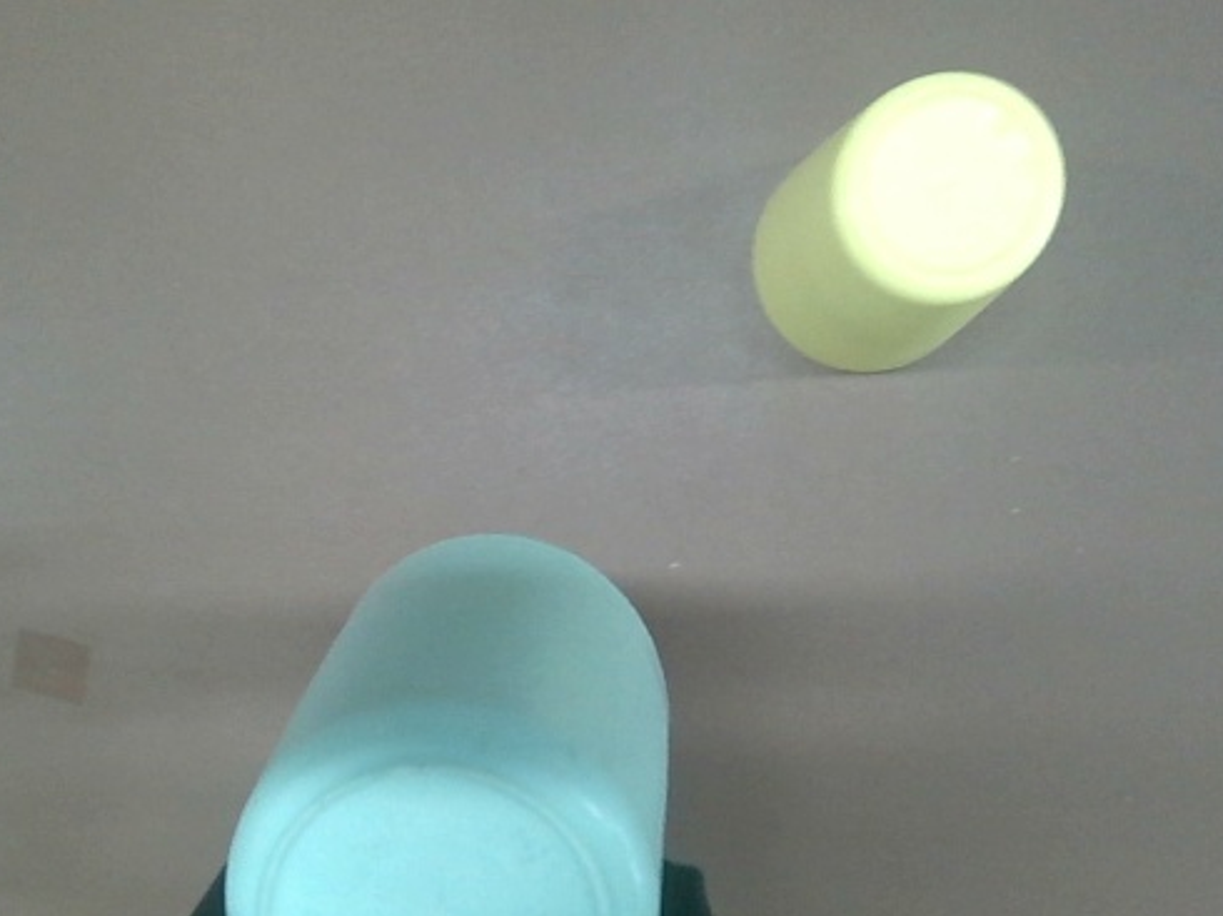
For the yellow cup located at (929, 205) versus the light blue cup located at (445, 857) in the camera frame, the vertical direction is up.
The direction the yellow cup located at (929, 205) must move sideways to be horizontally centred in the image is left.
Moving the light blue cup located at (445, 857) over to the yellow cup located at (929, 205) requires a horizontal shift in the frame to the right.
In terms of distance from the viewer, the yellow cup located at (929, 205) is, compared with the light blue cup located at (445, 857), farther.
